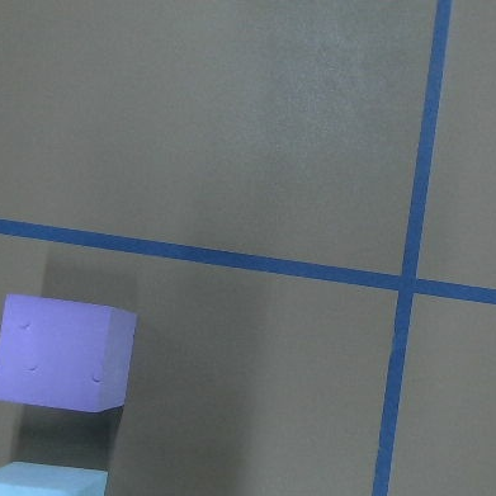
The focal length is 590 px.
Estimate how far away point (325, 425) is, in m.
0.38
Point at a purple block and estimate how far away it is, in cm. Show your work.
Location: (64, 349)
Endpoints: (55, 406), (71, 301)
Apparent span = √((71 - 55)² + (406 - 301)²) = 106 px
True span ≈ 6.0 cm
Distance = focal length × true span / apparent span = 590 × 6.0 / 106 = 33.4 cm
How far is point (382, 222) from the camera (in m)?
0.40
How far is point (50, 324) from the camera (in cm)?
33.2
